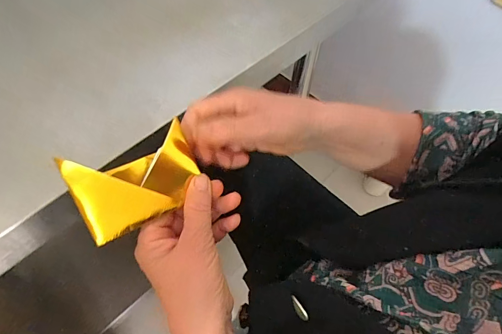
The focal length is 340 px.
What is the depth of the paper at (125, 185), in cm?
28.3
